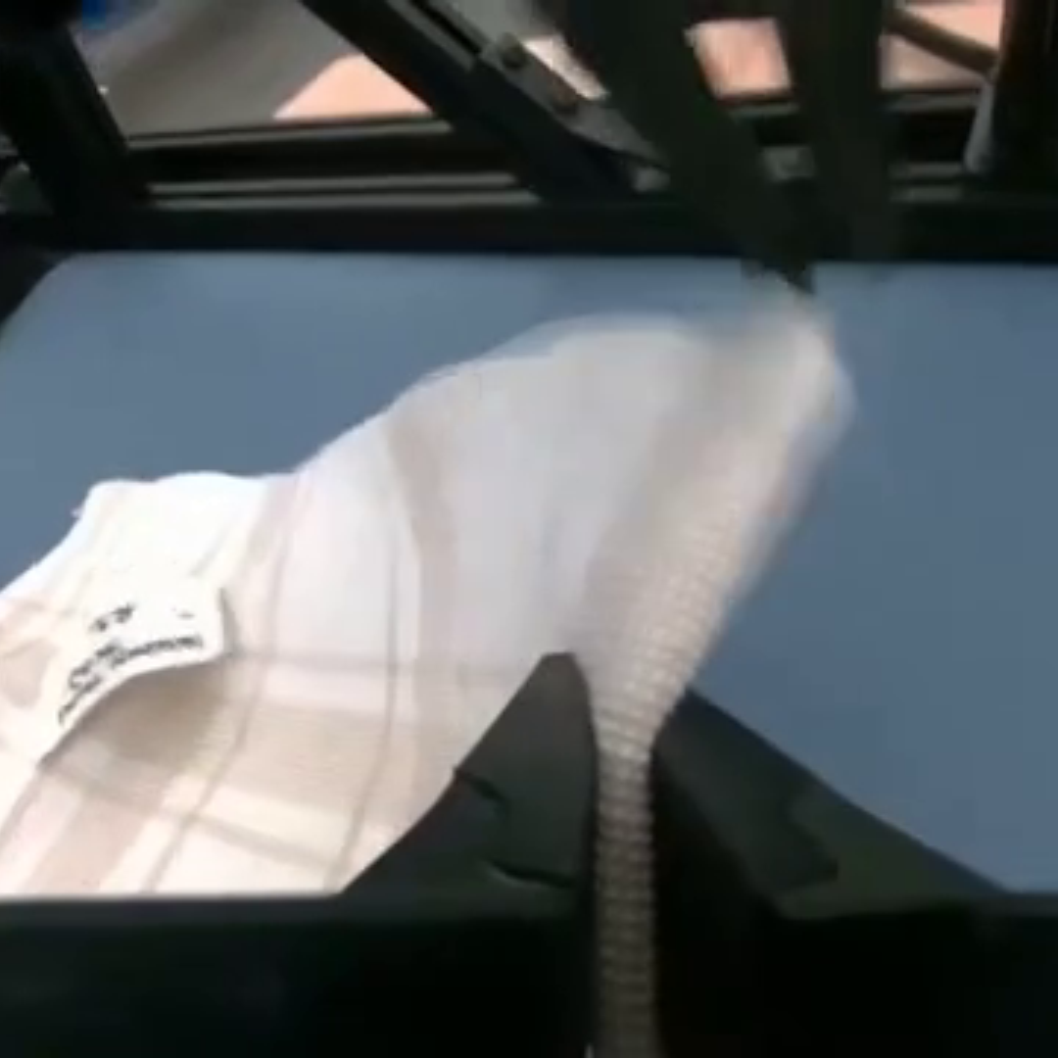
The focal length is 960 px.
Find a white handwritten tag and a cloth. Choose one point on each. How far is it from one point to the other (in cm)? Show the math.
White handwritten tag: at (148, 636), depth ≈ 20.0 cm
Cloth: at (351, 689), depth ≈ 18.0 cm
Gap across the image ≈ 4.7 cm
Depth gap = 20.0 − 18.0 = 2.0 cm
Total distance = √(gap across the image² + depth gap²) = √(4.7² + 2.0²) = 5.1 cm
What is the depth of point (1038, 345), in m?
0.205
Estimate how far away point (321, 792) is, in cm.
17.1
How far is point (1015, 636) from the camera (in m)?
0.160
